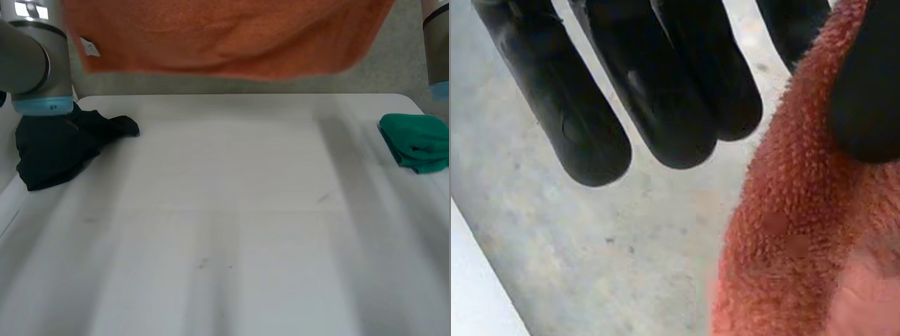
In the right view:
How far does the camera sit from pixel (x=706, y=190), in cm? 63.5 cm
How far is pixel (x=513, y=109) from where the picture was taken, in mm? 862 mm
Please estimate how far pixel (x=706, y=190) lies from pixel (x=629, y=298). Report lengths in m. 0.150 m
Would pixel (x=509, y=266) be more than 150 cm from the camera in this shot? no
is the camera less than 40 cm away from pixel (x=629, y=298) no
